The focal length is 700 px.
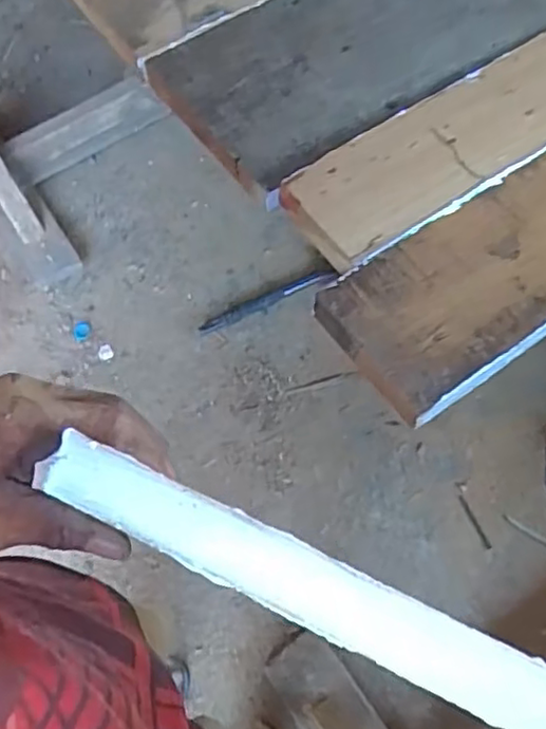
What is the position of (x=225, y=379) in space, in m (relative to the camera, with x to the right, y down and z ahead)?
(-0.098, 0.029, 1.437)

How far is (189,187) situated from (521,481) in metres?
0.99

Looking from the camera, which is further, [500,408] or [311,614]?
[500,408]

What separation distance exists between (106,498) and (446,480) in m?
1.12

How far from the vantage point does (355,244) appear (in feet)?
1.57

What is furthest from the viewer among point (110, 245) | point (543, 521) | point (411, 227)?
point (110, 245)

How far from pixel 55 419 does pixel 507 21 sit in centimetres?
52.5

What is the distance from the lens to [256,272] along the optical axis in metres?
1.54

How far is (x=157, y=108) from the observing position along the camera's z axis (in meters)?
1.60

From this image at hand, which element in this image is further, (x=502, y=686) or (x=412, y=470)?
(x=412, y=470)

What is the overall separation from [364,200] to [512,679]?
320mm

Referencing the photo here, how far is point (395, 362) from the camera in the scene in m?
0.45

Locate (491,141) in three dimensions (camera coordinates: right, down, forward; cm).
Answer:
(16.4, -16.9, 52.3)

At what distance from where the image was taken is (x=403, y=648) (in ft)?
0.97

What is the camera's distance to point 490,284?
473mm

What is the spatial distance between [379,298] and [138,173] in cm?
132.8

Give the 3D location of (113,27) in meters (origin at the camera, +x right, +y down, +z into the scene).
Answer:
(-0.145, -0.307, 0.610)

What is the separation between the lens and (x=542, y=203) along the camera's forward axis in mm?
502

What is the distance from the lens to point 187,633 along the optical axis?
1255 mm

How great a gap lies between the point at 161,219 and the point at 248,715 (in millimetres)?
1023

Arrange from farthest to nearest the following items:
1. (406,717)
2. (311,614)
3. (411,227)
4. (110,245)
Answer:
(110,245)
(406,717)
(411,227)
(311,614)

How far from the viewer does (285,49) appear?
57.5cm

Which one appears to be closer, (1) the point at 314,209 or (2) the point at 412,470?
(1) the point at 314,209
